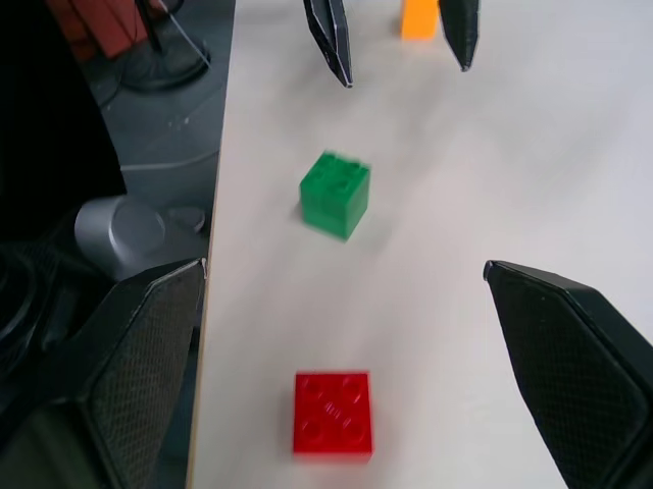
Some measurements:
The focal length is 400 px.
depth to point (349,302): 0.222 m
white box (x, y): Not in the image
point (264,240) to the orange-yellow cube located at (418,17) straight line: 0.262 m
